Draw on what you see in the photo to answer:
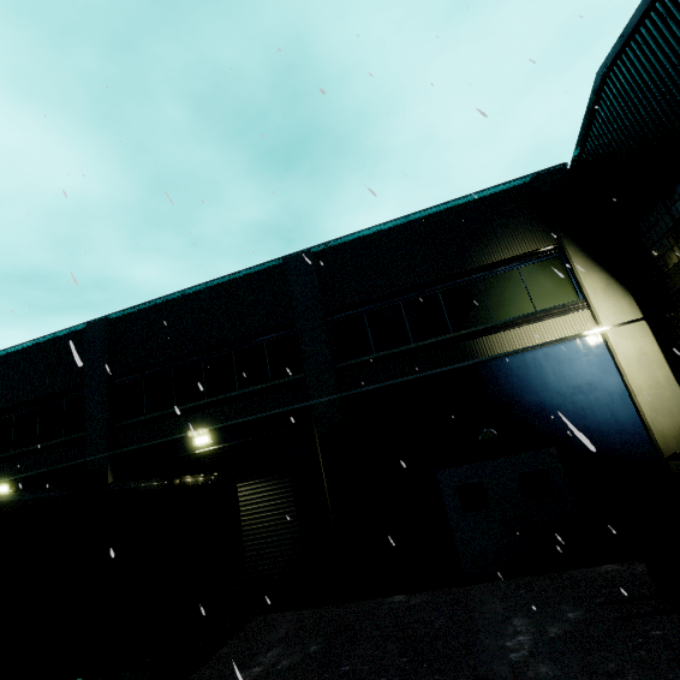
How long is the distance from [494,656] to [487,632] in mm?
851

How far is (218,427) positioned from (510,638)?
8.71 m

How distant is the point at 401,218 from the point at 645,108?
5997 mm

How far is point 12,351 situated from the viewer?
14779 mm

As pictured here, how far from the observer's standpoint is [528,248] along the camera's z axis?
11348 mm

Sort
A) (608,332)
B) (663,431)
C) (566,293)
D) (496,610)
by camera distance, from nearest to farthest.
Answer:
1. (496,610)
2. (663,431)
3. (608,332)
4. (566,293)

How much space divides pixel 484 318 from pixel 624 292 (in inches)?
134

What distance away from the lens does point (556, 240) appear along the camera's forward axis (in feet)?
36.8

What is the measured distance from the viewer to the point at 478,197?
1212 cm

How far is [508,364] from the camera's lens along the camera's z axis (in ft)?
34.7

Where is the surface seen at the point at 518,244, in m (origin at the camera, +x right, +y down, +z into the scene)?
(5.19, -2.79, 11.44)

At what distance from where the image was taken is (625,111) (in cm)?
904

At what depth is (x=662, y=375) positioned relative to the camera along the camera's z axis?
9.53 metres

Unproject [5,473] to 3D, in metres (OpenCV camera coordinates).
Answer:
(-11.98, 4.79, 13.26)

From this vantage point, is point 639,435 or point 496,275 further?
point 496,275

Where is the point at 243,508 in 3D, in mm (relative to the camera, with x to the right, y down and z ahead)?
(-2893, 5041, 11330)

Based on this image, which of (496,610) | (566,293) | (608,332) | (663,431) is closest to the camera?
(496,610)

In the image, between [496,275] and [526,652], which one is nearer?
[526,652]

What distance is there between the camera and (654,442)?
924 centimetres

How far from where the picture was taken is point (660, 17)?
296 inches

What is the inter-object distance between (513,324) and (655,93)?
18.3ft

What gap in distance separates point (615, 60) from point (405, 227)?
598cm
